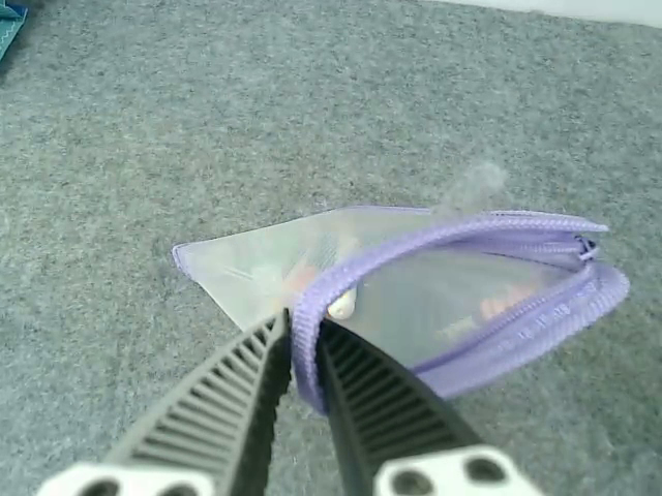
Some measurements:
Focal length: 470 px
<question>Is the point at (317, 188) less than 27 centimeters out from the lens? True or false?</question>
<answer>False.</answer>
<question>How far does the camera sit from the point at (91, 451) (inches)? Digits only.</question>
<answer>10.2</answer>
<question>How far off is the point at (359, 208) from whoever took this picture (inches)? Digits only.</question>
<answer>13.6</answer>
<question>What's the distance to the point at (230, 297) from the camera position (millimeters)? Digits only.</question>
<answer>305</answer>
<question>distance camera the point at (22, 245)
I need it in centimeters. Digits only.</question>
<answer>30.4</answer>
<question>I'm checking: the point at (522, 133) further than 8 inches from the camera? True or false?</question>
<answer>True.</answer>
